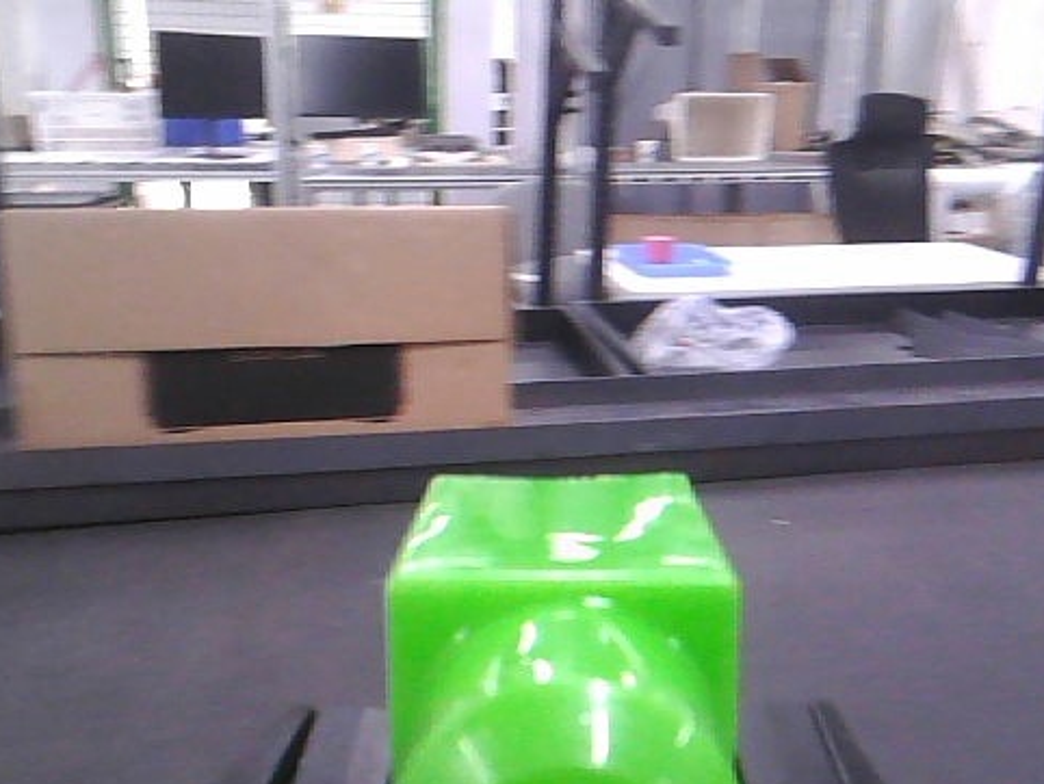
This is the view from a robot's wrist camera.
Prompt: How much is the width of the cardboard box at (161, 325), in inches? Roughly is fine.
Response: 8 in.

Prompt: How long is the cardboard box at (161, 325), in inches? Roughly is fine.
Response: 17 in.

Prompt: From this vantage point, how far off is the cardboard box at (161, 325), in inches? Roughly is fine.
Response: 38 in.

